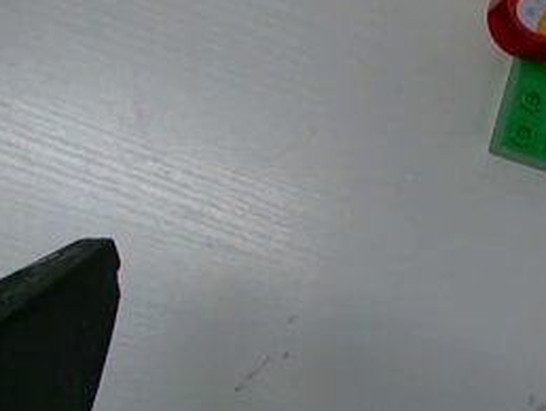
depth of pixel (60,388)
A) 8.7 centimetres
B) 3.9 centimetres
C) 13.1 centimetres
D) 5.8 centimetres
C
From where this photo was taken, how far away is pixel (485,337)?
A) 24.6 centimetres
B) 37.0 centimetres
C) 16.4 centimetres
B
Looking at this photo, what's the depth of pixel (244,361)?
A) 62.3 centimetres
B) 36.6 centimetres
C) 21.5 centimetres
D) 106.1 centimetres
B
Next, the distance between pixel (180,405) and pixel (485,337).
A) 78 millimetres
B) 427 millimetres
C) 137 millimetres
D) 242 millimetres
C
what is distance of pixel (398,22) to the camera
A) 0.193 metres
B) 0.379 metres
B
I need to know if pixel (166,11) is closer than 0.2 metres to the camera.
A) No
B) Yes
A
